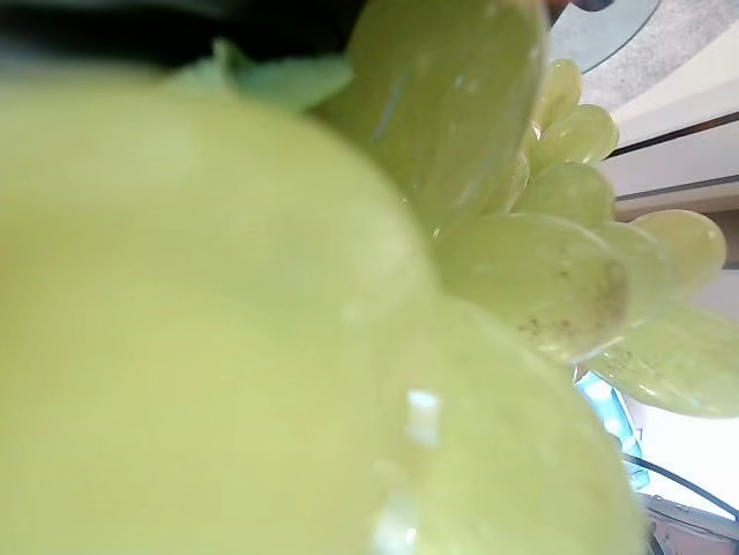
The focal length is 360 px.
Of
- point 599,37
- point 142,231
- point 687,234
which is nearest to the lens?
point 142,231

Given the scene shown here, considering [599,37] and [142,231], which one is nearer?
[142,231]

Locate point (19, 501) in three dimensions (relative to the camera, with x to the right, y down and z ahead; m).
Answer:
(-0.031, 0.019, 0.034)

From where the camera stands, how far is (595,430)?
6.2cm

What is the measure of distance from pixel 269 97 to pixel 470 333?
0.057m

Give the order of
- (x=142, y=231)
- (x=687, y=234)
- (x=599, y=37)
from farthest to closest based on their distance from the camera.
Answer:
1. (x=599, y=37)
2. (x=687, y=234)
3. (x=142, y=231)

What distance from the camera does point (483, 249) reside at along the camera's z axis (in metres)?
0.076

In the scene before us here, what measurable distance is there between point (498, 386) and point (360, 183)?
46mm

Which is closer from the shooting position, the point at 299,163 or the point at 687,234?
the point at 299,163

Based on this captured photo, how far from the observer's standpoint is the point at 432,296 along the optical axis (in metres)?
0.076

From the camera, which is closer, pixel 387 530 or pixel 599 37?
pixel 387 530

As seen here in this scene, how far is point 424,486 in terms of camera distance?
6.2cm

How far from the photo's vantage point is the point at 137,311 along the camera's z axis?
0.118 feet

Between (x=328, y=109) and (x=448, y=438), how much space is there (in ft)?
0.212

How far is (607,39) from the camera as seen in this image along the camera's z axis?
1.955ft

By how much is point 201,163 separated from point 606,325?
79 mm

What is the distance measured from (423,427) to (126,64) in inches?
2.94

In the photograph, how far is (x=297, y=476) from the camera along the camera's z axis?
0.068 m

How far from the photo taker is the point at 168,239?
0.060 metres

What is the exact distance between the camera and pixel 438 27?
0.217 ft

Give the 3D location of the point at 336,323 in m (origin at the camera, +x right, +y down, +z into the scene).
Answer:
(-0.003, 0.005, 0.072)

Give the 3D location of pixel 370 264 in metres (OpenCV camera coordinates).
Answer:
(0.004, -0.007, 0.074)
